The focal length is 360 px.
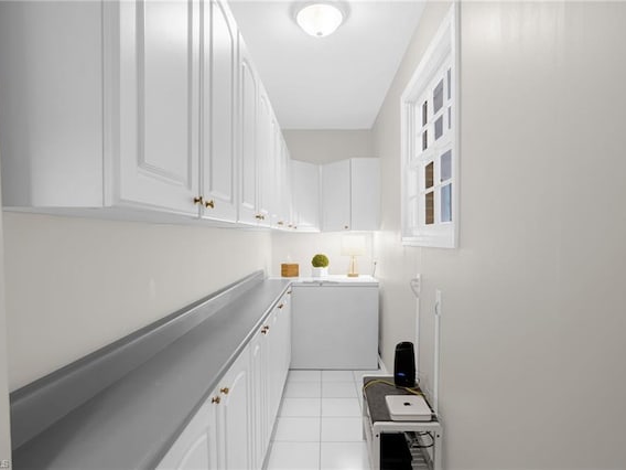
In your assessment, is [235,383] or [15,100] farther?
[235,383]

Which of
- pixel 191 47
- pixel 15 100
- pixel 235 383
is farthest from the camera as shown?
pixel 235 383

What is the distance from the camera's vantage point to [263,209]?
7.39ft

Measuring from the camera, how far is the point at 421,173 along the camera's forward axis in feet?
8.51

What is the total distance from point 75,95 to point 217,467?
1105 mm

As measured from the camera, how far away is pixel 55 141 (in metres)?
0.67

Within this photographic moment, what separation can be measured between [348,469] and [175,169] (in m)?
1.94

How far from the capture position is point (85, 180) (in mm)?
669

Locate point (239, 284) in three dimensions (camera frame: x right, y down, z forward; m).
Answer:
(-0.55, 0.37, 2.71)

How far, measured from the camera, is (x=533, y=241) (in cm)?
104

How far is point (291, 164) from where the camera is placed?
3936 mm

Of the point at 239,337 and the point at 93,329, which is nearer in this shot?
the point at 93,329

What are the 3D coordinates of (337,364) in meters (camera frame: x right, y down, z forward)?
(0.25, 1.30, 3.60)

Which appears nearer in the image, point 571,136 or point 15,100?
point 15,100

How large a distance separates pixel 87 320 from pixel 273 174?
1.82m

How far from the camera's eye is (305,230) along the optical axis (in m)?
4.02

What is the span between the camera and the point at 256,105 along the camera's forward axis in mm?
2019

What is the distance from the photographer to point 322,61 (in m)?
2.77

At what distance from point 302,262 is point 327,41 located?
2.56 m

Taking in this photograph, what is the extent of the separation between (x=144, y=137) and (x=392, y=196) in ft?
8.70

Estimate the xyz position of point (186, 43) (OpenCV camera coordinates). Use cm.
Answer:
(-36, -55, 103)

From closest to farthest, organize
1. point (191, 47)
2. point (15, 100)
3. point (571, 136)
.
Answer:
point (15, 100), point (571, 136), point (191, 47)

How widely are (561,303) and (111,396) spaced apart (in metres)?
1.23
